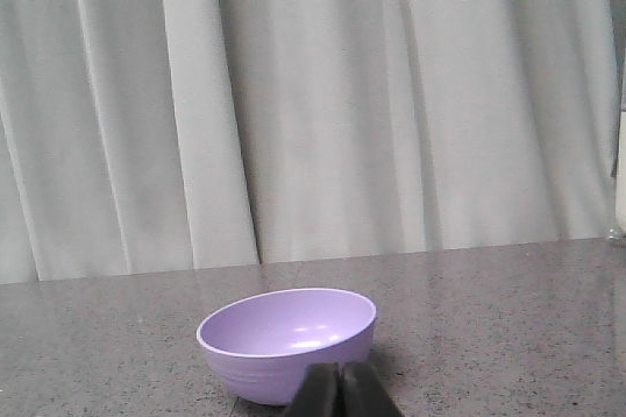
[INFO] finger-to-bowl at [261, 343] gap: 14 in
